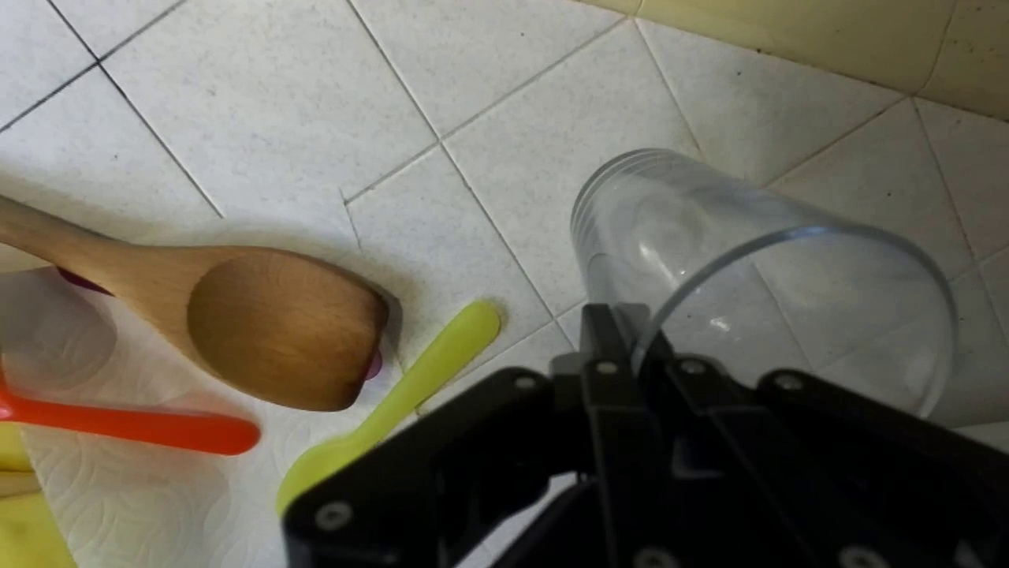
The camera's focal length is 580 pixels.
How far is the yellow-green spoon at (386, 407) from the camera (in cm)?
31.0
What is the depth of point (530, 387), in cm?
11.8
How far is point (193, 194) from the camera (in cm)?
27.5
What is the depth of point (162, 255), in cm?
26.1
